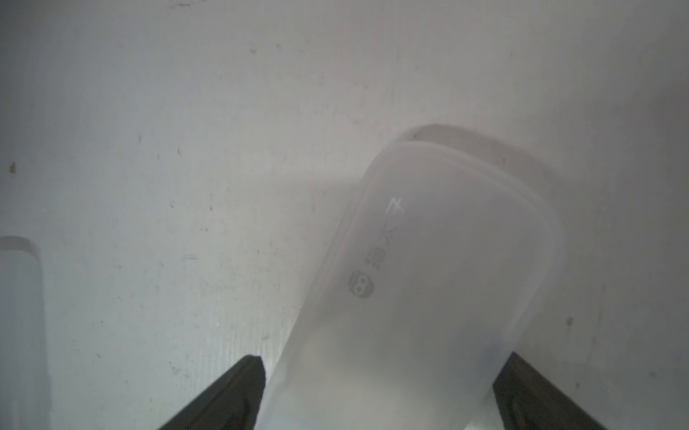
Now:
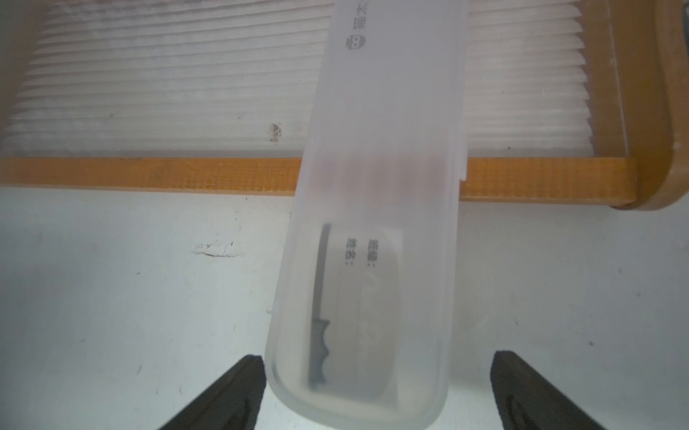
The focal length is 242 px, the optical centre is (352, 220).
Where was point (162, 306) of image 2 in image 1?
[146, 73]
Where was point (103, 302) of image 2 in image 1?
[94, 84]
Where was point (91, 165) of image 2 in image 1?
out of view
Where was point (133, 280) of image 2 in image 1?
[115, 53]
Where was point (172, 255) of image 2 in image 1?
[146, 14]
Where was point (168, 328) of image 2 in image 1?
[156, 93]
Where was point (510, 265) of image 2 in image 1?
out of view
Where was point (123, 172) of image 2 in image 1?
out of view
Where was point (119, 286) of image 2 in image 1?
[104, 64]
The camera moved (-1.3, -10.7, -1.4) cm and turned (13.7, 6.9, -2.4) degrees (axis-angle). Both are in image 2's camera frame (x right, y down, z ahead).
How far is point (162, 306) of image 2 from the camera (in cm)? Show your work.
Same point in image 1: (146, 73)
Lens distortion: small, but non-square pixels can throw off triangulation
Estimated depth ≈ 16.0 cm
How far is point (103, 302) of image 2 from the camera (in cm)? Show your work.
Same point in image 1: (94, 84)
Lens distortion: small, but non-square pixels can throw off triangulation
Estimated depth ≈ 16.8 cm
